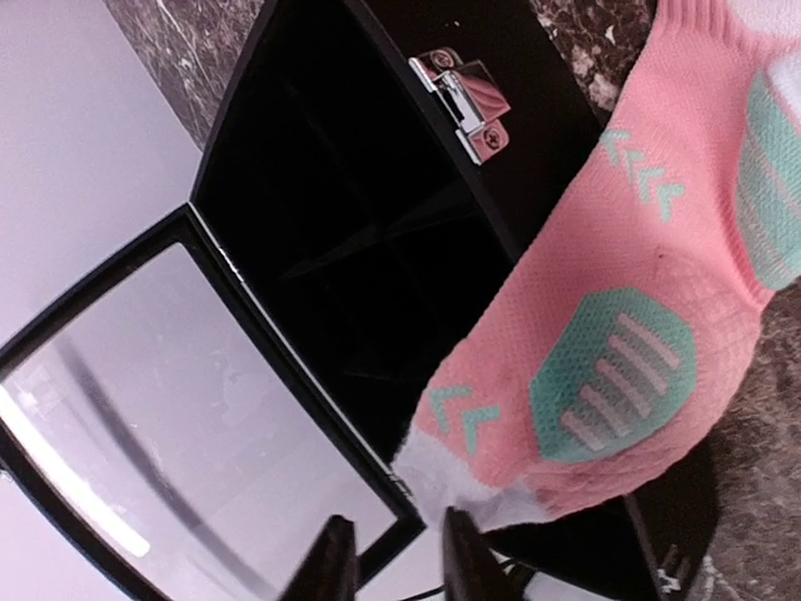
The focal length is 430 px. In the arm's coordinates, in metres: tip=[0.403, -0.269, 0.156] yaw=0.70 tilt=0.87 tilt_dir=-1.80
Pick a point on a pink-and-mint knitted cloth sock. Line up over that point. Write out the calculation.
Pink-and-mint knitted cloth sock: at (605, 359)
Spot straight below the gripper: (449, 478)
Error right in the image ≈ 0.013 m
Error up in the image ≈ 0.025 m
Image right, in the arm's axes = (cos(yaw), sin(yaw)) = (cos(0.70), sin(0.70)) = (0.765, 0.644)
Image up, in the arm's axes = (-sin(yaw), cos(yaw)) = (-0.644, 0.765)
Move = error right · image right + error up · image up = 0.013 · (0.765, 0.644) + 0.025 · (-0.644, 0.765) = (-0.006, 0.027) m
New position = tip + move = (0.403, -0.269) + (-0.006, 0.027) = (0.397, -0.242) m
Length of the move = √((-0.006)² + 0.027²) = 0.028 m
Lined up before the move (within 0.02 m)? 0.028 ≥ 0.02, so no
